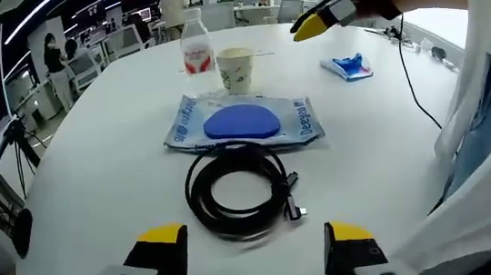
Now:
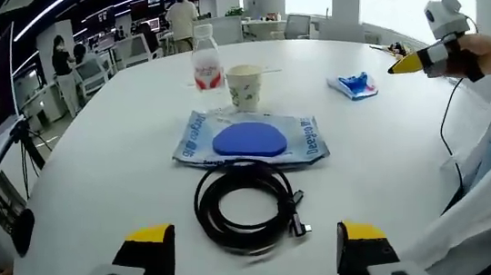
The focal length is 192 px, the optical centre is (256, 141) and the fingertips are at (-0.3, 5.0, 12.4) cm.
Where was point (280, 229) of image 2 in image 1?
[274, 212]
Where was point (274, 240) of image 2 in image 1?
[268, 225]
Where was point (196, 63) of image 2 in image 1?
[186, 48]
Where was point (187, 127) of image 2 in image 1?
[179, 112]
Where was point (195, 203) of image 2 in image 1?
[187, 190]
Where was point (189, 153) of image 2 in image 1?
[180, 138]
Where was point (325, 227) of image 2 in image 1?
[319, 211]
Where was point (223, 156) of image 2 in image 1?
[214, 140]
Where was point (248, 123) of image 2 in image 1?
[240, 106]
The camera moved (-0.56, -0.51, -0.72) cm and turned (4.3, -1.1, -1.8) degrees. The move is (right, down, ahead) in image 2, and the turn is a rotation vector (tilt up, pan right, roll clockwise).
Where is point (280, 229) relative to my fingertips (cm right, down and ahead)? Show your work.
In image 1: (274, 212)
Lens distortion: small
Without the rotation = (274, 212) rotated by (-4.3, 1.1, 1.8) degrees = (276, 230)
Disparity in x = 276 − 280 = -4 px, too small to triangulate
Estimated depth ≈ 17.0 cm
Right of the camera ≈ 2.3 cm
Down from the camera ≈ 8.5 cm
Offset = (right, down, depth) − fingertips = (2.3, 8.5, 17.0) − (-0.3, 5.0, 12.4) = (2.6, 3.5, 4.6) cm
Would closing now pinch that exact spot? no
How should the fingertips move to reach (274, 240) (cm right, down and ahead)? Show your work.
In image 1: (268, 225)
Lens distortion: too large to triangulate
Estimated depth ≈ 16.7 cm
Right of the camera ≈ 1.7 cm
Down from the camera ≈ 9.6 cm
Offset = (right, down, depth) − fingertips = (1.7, 9.6, 16.7) − (-0.3, 5.0, 12.4) = (2.0, 4.6, 4.3) cm
Would closing now pinch that exact spot? no
